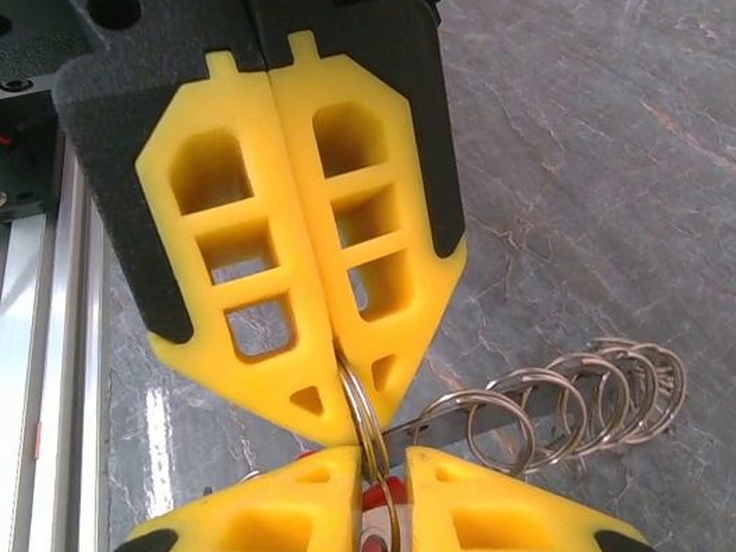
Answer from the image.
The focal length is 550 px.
Need depth of the point at 4,319 from the camera. Tell me briefly. -> Roughly 12.6 inches.
Need depth of the point at 501,213 from the camera. Tell me briefly. -> Roughly 13.5 inches.
Need depth of the point at 629,303 from the camera. Tell me briefly. -> Roughly 11.9 inches.
Need depth of the point at 604,463 from the camera. Tell me briefly. -> Roughly 10.1 inches.
Need depth of the point at 633,496 from the camera. Tell me briefly. -> Roughly 9.7 inches.
Need depth of the point at 409,57 from the camera. Tell me briefly. -> Roughly 3.3 inches.
Estimate depth: the point at 163,442. Tell me briefly. -> Roughly 10.8 inches.
